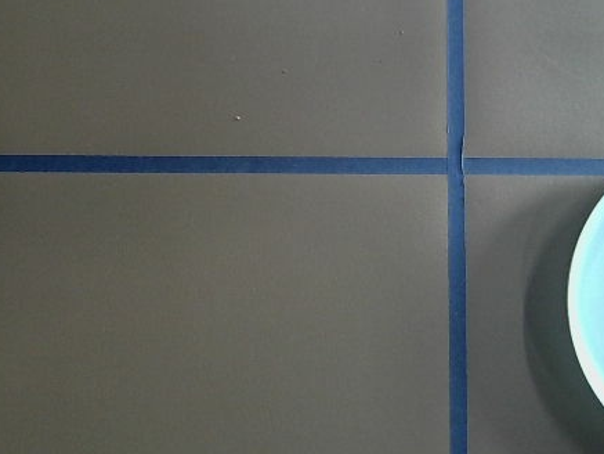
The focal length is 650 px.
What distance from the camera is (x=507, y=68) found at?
1.279ft

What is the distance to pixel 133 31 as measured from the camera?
1.262 ft

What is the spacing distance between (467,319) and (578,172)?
109mm

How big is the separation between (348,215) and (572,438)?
0.597ft

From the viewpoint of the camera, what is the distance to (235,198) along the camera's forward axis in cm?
38.0

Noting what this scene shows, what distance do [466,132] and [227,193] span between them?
0.476 ft

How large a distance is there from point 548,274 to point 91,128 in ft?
0.919

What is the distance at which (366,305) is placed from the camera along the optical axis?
1.241 feet

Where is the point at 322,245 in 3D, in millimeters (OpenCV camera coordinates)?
(12, 11, 380)

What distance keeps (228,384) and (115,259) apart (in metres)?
0.097

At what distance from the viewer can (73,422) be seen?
0.369 m

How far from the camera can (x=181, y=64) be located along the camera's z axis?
1.260 ft

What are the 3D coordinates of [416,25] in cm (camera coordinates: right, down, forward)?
(6.8, -12.0, 39.0)

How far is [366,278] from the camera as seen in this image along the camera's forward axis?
1.245ft

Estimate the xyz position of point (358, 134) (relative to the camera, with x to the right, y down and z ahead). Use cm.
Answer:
(3.3, -5.4, 38.5)

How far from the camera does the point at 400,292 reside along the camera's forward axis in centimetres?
37.9

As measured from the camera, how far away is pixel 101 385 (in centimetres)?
37.1

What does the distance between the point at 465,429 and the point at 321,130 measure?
19.2cm
